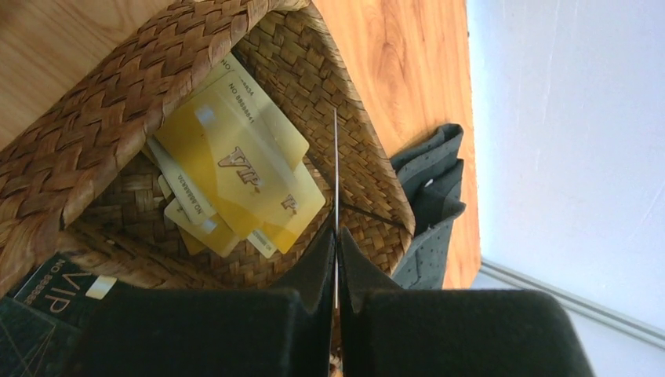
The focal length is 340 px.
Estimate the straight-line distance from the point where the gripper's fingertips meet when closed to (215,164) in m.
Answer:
0.081

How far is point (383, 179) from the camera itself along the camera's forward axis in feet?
0.689

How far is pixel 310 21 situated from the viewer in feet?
0.410

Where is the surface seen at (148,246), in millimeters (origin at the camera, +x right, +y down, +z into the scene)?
(-94, 27, 166)

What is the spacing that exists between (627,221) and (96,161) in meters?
0.649

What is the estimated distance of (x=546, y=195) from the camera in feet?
1.816

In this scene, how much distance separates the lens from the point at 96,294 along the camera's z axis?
15.3 centimetres

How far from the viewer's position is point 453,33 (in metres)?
0.372

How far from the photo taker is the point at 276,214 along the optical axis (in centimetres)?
23.2

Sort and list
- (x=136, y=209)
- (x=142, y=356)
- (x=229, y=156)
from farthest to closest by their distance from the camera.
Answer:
(x=229, y=156) > (x=136, y=209) > (x=142, y=356)

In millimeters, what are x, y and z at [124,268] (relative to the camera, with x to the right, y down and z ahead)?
(-61, 22, 95)

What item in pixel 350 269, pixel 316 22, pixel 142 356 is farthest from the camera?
pixel 316 22

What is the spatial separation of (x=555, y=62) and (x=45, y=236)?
0.473m

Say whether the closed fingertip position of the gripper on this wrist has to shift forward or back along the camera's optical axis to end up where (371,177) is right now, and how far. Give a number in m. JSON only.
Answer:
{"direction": "forward", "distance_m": 0.071}

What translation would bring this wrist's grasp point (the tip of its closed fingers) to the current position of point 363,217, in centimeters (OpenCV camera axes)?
(2.1, 0.2, 12.2)

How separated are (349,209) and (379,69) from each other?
123 mm

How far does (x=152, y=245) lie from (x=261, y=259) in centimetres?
8.4

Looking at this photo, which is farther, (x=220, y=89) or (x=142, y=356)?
(x=220, y=89)

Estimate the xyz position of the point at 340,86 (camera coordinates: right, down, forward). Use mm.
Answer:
(1, -47, 152)

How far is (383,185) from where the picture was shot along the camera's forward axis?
21.8 cm

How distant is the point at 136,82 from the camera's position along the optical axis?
10.8 cm

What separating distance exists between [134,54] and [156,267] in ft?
0.262

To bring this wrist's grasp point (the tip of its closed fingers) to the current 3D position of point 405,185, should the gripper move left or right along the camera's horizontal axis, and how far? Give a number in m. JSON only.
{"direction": "right", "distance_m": 0.072}

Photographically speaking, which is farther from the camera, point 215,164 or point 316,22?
point 215,164

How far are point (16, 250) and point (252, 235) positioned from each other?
0.496 feet

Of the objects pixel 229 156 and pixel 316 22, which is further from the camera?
pixel 229 156

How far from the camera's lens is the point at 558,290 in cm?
75.9
